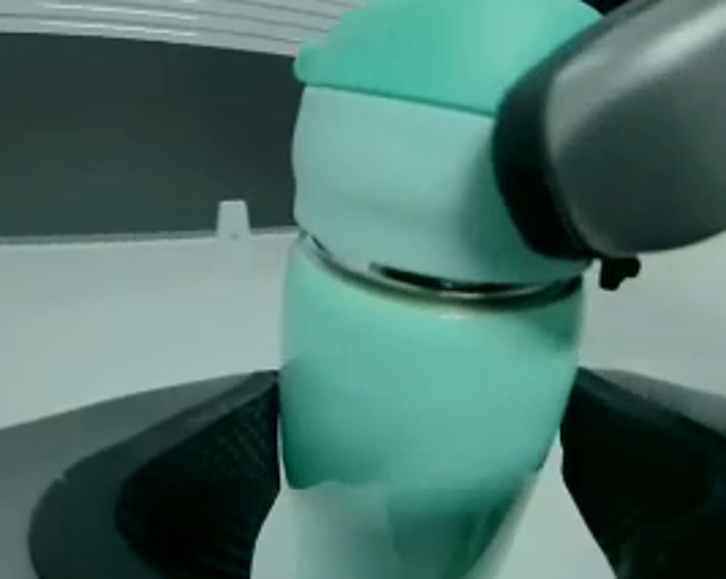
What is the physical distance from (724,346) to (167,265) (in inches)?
25.03

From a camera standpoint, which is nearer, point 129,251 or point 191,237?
point 129,251

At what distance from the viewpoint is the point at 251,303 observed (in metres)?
0.43

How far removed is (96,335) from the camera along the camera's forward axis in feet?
1.14

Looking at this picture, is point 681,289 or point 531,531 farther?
point 681,289

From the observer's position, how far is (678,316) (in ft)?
1.37

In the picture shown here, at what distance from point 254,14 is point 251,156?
7.73 inches

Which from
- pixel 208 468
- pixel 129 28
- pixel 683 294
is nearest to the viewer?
pixel 208 468

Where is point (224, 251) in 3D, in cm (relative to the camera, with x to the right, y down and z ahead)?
(-18.1, -4.5, 53.5)

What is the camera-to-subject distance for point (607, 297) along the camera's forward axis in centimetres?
46.9

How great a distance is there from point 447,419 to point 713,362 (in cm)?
43.5

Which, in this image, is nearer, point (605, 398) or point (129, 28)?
point (605, 398)

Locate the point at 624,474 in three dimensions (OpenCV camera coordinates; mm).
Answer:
(45, 36, 66)

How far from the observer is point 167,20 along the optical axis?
1.426 ft

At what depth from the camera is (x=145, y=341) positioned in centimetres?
35.2

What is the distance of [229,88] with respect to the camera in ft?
1.58

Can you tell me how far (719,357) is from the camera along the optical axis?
1.114ft

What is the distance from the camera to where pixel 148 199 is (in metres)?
0.51

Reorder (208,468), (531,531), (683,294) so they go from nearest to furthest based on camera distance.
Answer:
(208,468)
(531,531)
(683,294)

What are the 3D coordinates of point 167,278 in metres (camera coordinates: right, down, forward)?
(-0.218, -0.005, 0.454)

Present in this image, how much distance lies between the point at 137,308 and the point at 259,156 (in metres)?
0.26

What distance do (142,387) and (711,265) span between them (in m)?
0.79

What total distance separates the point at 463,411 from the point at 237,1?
58.8 cm
